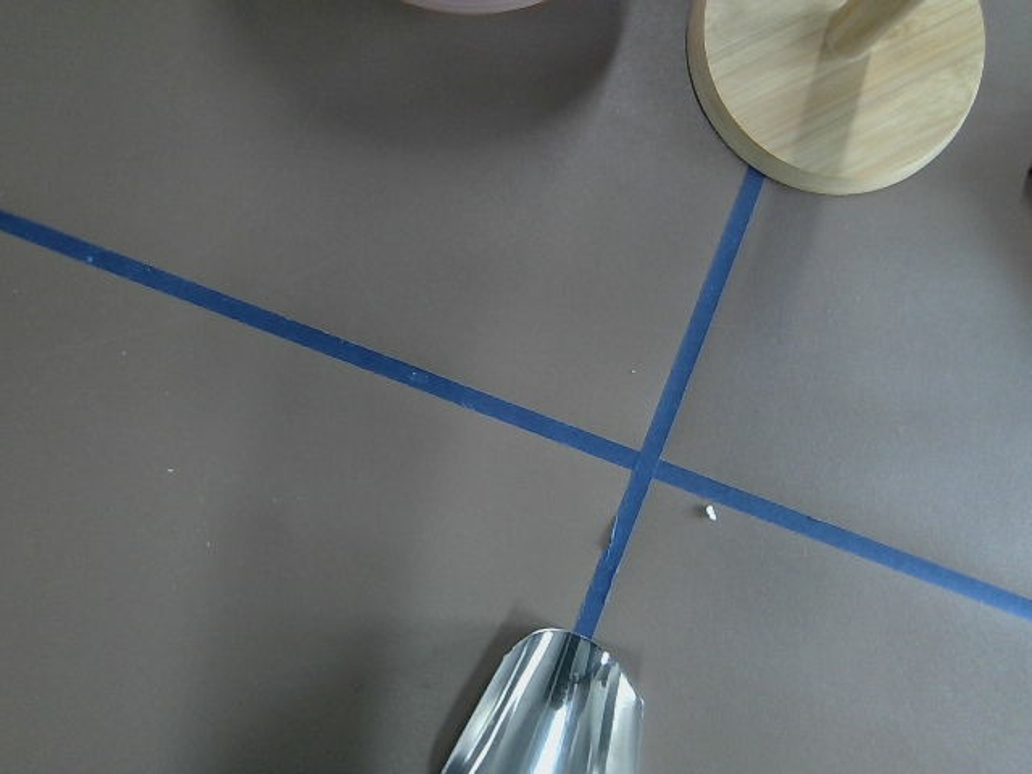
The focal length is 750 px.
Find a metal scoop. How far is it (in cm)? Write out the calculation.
Pixel: (557, 710)
Opposite edges: (481, 701), (640, 701)
Size in the image = 640 − 481 = 159 px
Real size ≈ 7.7 cm
Depth = focal length × real size ÷ size in the image = 750 × 7.7 ÷ 159 = 36.3 cm
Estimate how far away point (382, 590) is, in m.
0.360
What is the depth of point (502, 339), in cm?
36.7
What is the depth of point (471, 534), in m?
0.363
